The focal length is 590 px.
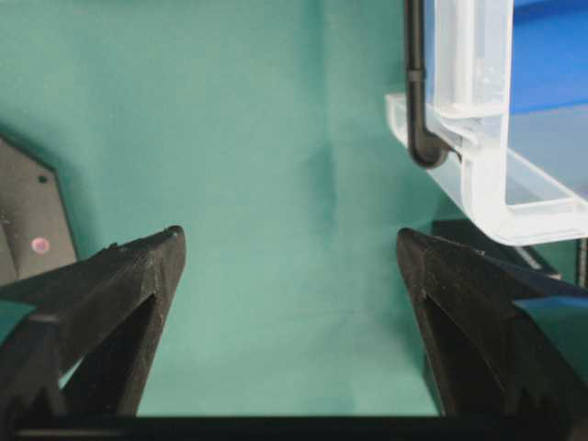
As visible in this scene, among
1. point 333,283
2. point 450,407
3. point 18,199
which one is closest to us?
point 450,407

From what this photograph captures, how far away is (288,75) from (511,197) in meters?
0.16

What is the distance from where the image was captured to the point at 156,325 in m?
0.14

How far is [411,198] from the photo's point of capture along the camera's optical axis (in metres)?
0.41

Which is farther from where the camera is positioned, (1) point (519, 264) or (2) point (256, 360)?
(2) point (256, 360)

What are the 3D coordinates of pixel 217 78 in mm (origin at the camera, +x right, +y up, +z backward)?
(-42, 87, -368)

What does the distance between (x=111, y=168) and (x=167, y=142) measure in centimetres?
4.1

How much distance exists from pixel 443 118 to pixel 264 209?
0.19m

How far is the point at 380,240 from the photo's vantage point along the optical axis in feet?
1.39

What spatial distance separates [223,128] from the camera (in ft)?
1.25

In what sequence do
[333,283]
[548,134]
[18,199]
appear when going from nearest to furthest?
[548,134]
[18,199]
[333,283]

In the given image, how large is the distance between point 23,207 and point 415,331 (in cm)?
29.9

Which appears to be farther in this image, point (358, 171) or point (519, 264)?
point (358, 171)

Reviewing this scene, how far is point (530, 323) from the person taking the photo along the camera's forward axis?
0.09 meters

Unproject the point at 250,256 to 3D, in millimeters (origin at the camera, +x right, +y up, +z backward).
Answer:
(-24, -29, -418)

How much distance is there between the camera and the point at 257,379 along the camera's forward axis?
1.512 ft

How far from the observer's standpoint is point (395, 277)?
17.23 inches

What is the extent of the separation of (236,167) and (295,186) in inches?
1.66

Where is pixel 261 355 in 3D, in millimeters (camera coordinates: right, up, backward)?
(-18, -107, -452)

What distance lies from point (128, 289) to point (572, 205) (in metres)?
0.20

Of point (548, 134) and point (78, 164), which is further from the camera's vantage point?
point (78, 164)

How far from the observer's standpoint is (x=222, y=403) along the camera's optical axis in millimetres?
467

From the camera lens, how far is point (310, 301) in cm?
43.8
